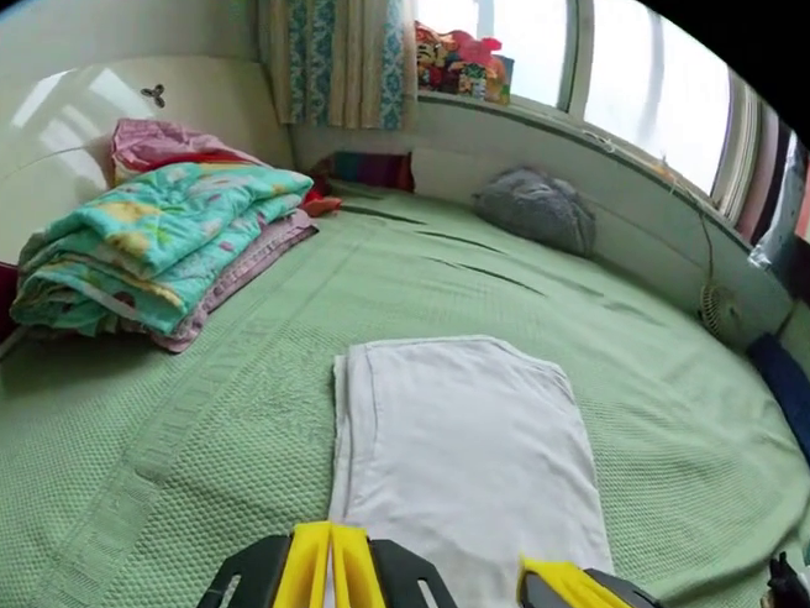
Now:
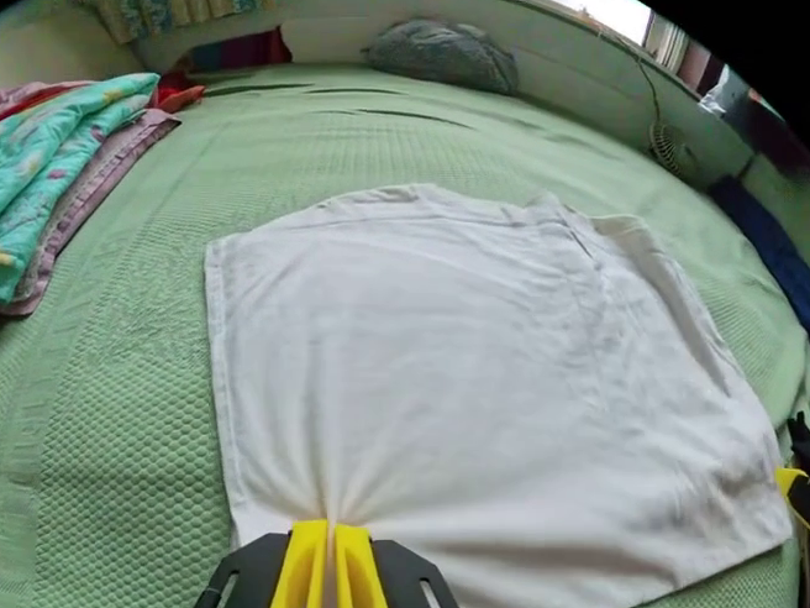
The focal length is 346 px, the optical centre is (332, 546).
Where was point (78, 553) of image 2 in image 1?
[180, 543]
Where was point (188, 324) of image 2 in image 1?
[312, 413]
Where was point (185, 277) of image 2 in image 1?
[314, 378]
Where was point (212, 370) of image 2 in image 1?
[325, 450]
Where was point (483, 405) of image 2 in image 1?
[503, 518]
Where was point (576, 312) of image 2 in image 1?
[585, 454]
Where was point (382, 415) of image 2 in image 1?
[433, 511]
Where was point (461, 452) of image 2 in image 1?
[482, 547]
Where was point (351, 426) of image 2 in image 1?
[411, 513]
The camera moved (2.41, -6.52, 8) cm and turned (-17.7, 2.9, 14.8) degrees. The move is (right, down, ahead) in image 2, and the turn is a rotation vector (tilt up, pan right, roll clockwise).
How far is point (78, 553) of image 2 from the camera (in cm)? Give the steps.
Match in image 1: (180, 543)
Lens distortion: too large to triangulate
Depth ≈ 22.6 cm
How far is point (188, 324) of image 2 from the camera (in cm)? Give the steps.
Match in image 1: (312, 413)
Lens distortion: too large to triangulate
Depth ≈ 23.4 cm
